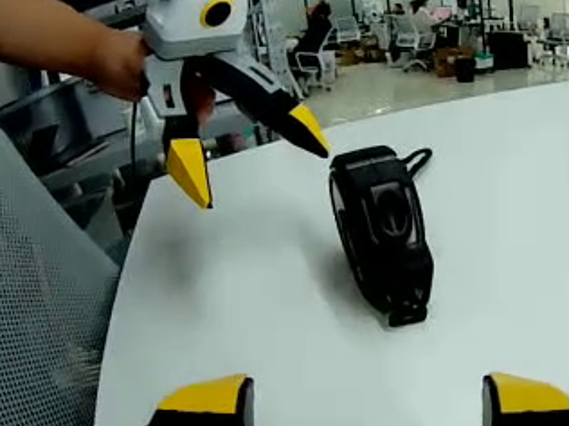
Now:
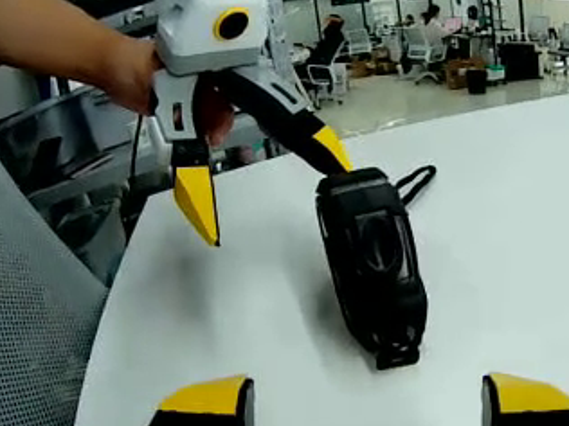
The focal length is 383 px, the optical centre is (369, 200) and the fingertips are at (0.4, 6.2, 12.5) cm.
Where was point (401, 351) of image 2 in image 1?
[412, 308]
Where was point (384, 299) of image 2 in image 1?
[395, 263]
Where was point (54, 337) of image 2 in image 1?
[70, 315]
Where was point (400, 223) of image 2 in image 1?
[410, 194]
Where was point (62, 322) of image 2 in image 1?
[77, 302]
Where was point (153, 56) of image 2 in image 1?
[142, 45]
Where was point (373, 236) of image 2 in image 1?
[387, 205]
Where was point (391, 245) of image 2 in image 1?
[402, 213]
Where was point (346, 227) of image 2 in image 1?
[362, 197]
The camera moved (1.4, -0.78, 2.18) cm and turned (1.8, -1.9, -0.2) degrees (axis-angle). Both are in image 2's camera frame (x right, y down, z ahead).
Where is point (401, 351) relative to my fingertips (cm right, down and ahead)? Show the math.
Same point in image 1: (412, 308)
Lens distortion: too large to triangulate
Estimated depth ≈ 18.7 cm
Right of the camera ≈ 1.6 cm
Down from the camera ≈ 7.8 cm
From the fingertips = (right, down, depth) - fingertips = (1.6, 7.8, 18.7) - (0.4, 6.2, 12.5) = (1.2, 1.6, 6.2) cm
Between the fingers? no
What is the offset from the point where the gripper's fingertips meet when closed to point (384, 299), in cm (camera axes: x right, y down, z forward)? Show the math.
Same point in image 1: (395, 263)
Lens distortion: small
With the camera's turn undone = (395, 263) rotated by (-1.8, 1.9, 0.2) degrees = (408, 276)
Shift in x = 408 - 384 = 24 px
Pixels from centre = 408 - 369 = 39 px
Depth = (focal length · move right - pixels from centre · move ahead) / shift = (383 · 1.4 - 39 · 2.18) / 24 = (536.2 - 85.02) / 24 = 451.18 / 24 = 18.8 cm
Right of the camera ≈ 0.8 cm
Down from the camera ≈ 5.0 cm
From the fingertips = (right, down, depth) - fingertips = (0.8, 5.0, 18.8) - (0.4, 6.2, 12.5) = (0.4, -1.2, 6.3) cm
Between the fingers? no
